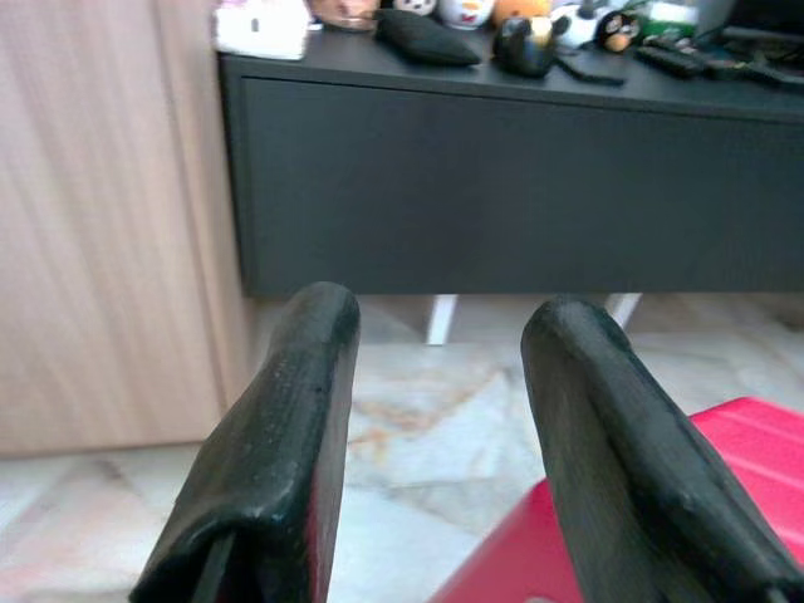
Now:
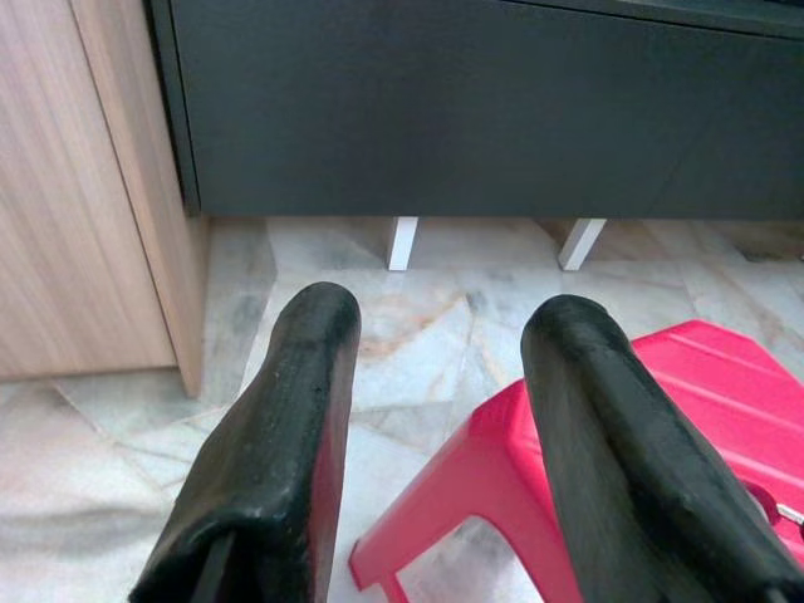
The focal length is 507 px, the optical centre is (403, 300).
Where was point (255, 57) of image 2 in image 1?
[313, 156]
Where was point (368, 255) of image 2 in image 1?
[408, 330]
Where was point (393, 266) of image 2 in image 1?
[432, 341]
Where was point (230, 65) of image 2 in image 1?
[291, 164]
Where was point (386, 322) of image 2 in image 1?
[426, 396]
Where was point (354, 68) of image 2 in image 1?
[401, 162]
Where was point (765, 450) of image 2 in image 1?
out of view
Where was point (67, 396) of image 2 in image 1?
[121, 469]
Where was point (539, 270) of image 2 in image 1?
hidden
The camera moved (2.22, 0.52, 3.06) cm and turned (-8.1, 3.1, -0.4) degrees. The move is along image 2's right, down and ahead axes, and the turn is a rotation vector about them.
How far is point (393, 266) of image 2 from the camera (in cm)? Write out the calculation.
In image 1: (432, 341)
Lens distortion: small
Without the rotation = (432, 341) rotated by (8.1, -3.1, 0.4) degrees = (404, 269)
Disparity in x = 404 - 393 = 11 px
Pixels from centre = 404 - 403 = 1 px
Depth = (focal length · move right - pixels from centre · move ahead) / disparity = (507 · 2.22 - 1 · 3.06) / 11 = (1125.54 - 3.06) / 11 = 1122.48 / 11 = 102.0 cm
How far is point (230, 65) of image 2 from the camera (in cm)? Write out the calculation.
In image 1: (291, 164)
Lens distortion: small
Without the rotation = (291, 164) rotated by (8.1, -3.1, 0.4) degrees = (257, 80)
Disparity in x = 257 - 230 = 27 px
Pixels from centre = 257 - 403 = -146 px
Depth = (focal length · move right - pixels from centre · move ahead) / disparity = (507 · 2.22 - (-146) · 3.06) / 27 = (1125.54 - (-446.76)) / 27 = 1572.3 / 27 = 58.2 cm
